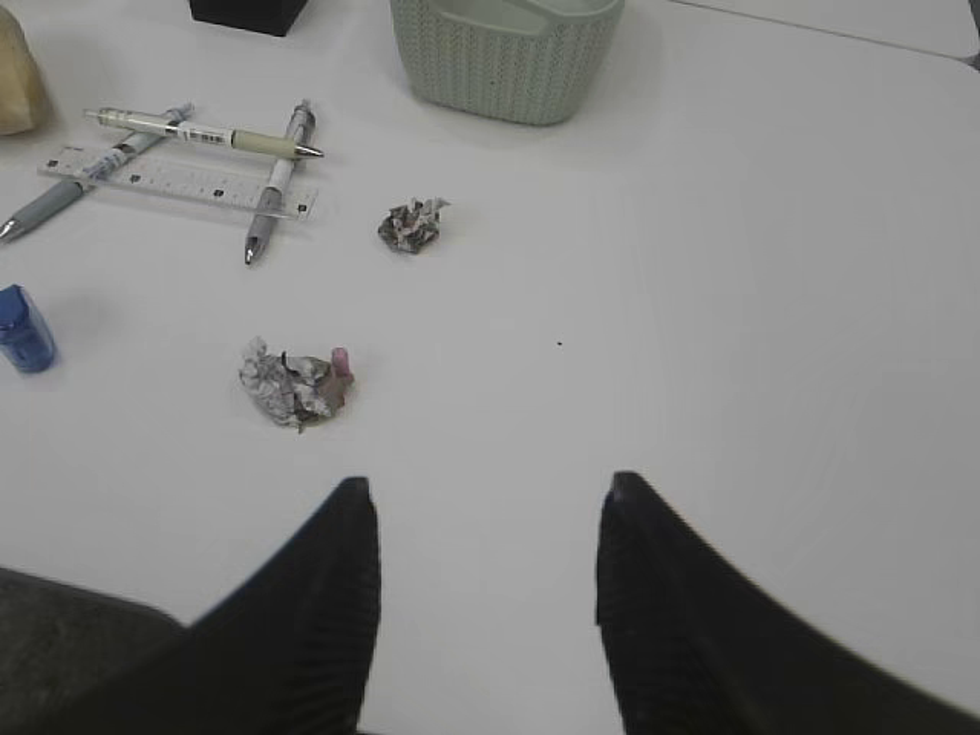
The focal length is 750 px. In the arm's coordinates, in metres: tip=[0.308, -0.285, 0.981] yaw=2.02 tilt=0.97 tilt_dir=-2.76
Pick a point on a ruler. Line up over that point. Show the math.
Ruler: at (147, 175)
Spot straight below the gripper: (420, 679)
Gap right in the picture ≈ -0.171 m
Gap up in the picture ≈ 0.282 m
Picture right, in the arm's axes = (cos(yaw), sin(yaw)) = (cos(2.02), sin(2.02)) = (-0.434, 0.901)
Picture up, in the arm's axes = (-sin(yaw), cos(yaw)) = (-0.901, -0.434)
Move = gap right × picture right + gap up × picture up = -0.171 × (-0.434, 0.901) + 0.282 × (-0.901, -0.434) = (-0.180, -0.276) m
Goal = tip + move = (0.308, -0.285) + (-0.180, -0.276) = (0.128, -0.561) m
Length of the move = √((-0.180)² + (-0.276)²) = 0.330 m
Already lined up (within 0.02 m)? 0.330 ≥ 0.02, so no
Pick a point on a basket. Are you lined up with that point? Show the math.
Basket: at (509, 60)
Spot straight below the gripper: (420, 679)
Gap right in the picture ≈ 0.044 m
Gap up in the picture ≈ 0.355 m
Picture right, in the arm's axes = (cos(yaw), sin(yaw)) = (cos(2.02), sin(2.02)) = (-0.434, 0.901)
Picture up, in the arm's axes = (-sin(yaw), cos(yaw)) = (-0.901, -0.434)
Move = gap right × picture right + gap up × picture up = 0.044 × (-0.434, 0.901) + 0.355 × (-0.901, -0.434) = (-0.339, -0.114) m
Goal = tip + move = (0.308, -0.285) + (-0.339, -0.114) = (-0.031, -0.399) m
Length of the move = √((-0.339)² + (-0.114)²) = 0.358 m
Lined up (within 0.02 m)? 0.358 ≥ 0.02, so no
